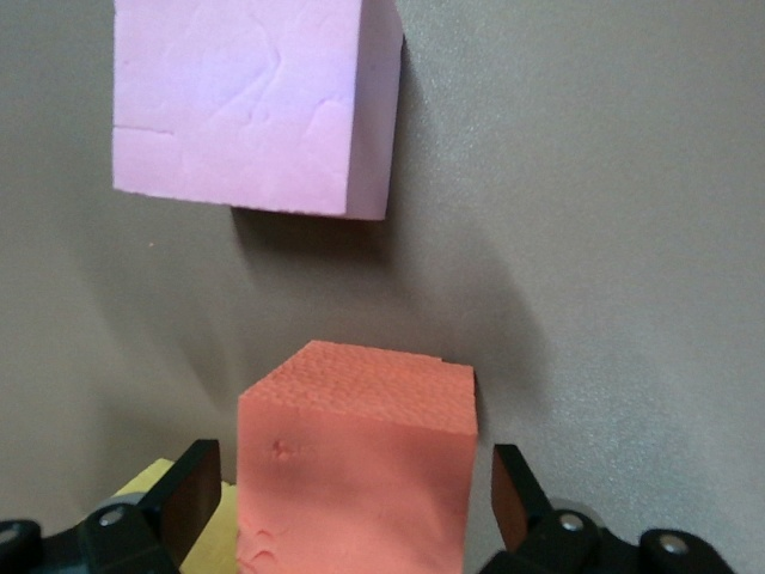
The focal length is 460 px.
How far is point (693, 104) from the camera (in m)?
0.143
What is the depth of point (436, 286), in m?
0.163
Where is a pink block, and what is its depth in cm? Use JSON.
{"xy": [354, 465], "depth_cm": 11.2}
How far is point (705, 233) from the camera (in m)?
0.147
